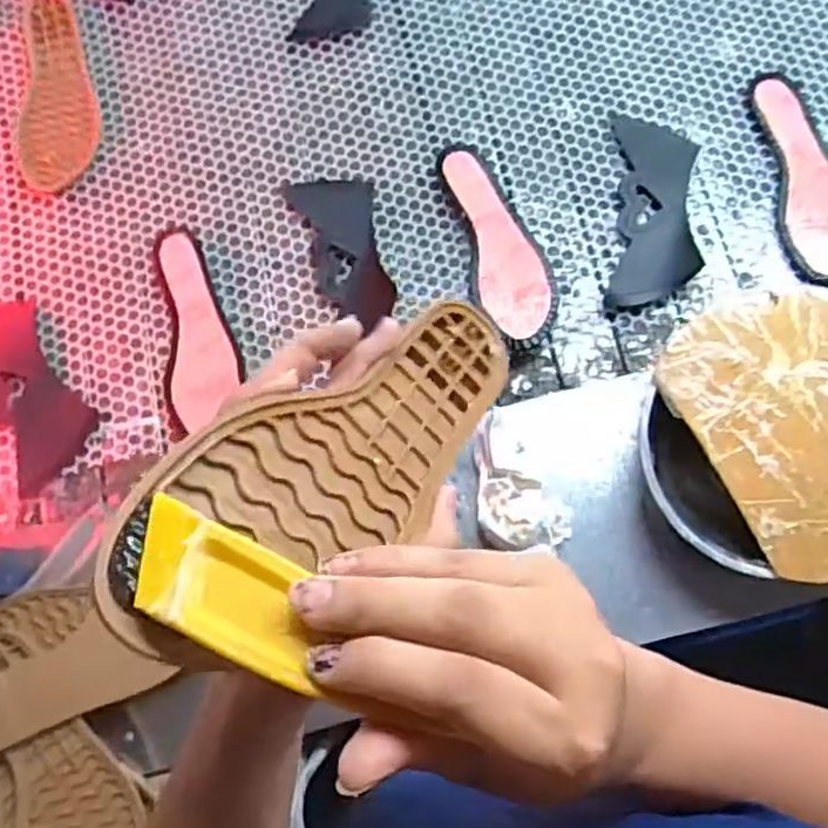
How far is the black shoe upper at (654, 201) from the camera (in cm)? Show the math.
Edges: (643, 120), (636, 309)
Actual span ≈ 19.6 cm
Apparent span = √((643 - 636)² + (309 - 120)²) = 189 px
Focal length ≈ 750 px
Depth = focal length · actual span / apparent span = 750 · 19.6 / 189 = 77.8 cm
